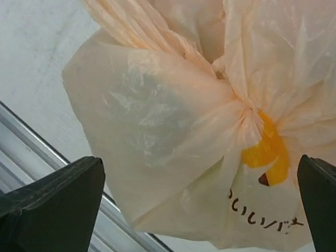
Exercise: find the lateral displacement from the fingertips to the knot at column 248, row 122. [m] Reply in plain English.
The lateral shift required before the jaws line up with the knot at column 248, row 122 is 0.028 m right.
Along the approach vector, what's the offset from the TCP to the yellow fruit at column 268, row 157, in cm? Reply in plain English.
The forward offset of the yellow fruit at column 268, row 157 from the gripper's fingertips along the approach axis is 2.0 cm.
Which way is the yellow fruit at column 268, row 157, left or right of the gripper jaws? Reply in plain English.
With the gripper as reference, the yellow fruit at column 268, row 157 sits to the right.
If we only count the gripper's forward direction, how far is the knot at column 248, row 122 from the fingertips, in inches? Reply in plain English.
Along where the gripper points, the separation between its tips and the knot at column 248, row 122 is 1.3 in.
